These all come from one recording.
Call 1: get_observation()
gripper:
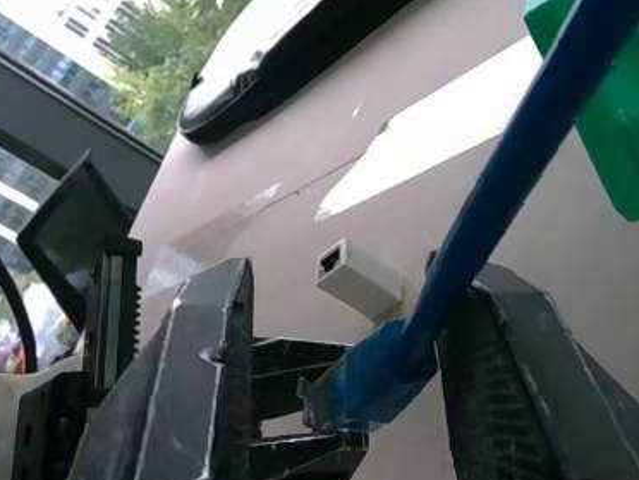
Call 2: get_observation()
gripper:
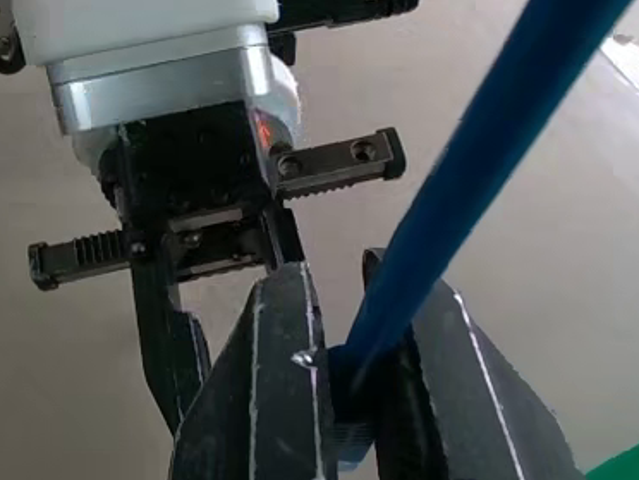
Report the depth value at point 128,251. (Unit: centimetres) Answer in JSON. {"answer_cm": 16.5}
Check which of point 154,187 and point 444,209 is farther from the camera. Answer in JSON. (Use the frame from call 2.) {"answer": "point 154,187"}
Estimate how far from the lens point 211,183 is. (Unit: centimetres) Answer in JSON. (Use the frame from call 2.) {"answer_cm": 16.2}
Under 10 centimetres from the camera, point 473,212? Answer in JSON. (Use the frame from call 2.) {"answer": true}
